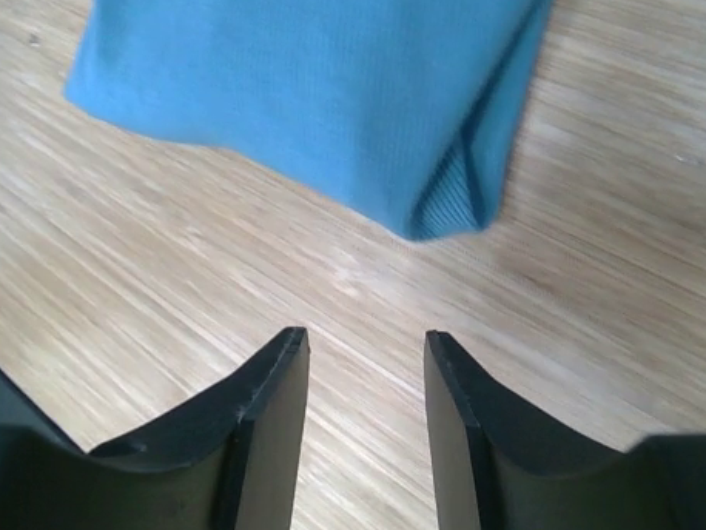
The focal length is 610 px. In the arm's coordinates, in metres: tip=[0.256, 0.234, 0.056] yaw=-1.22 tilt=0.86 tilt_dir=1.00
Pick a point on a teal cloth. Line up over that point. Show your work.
Teal cloth: at (349, 42)
Spot straight below the gripper: (445, 302)
Error right in the image: about -0.011 m
Error up in the image: about 0.072 m
Image right, in the arm's axes = (cos(yaw), sin(yaw)) = (cos(-1.22), sin(-1.22)) = (0.344, -0.939)
Image up, in the arm's axes = (-sin(yaw), cos(yaw)) = (0.939, 0.344)
Move = error right * image right + error up * image up = -0.011 * (0.344, -0.939) + 0.072 * (0.939, 0.344) = (0.064, 0.035) m
New position = tip + move = (0.256, 0.234) + (0.064, 0.035) = (0.320, 0.269) m
Distance to move = sqrt(0.064^2 + 0.035^2) = 0.073 m
Lined up before moving (within 0.02 m)? 0.073 >= 0.02, so no
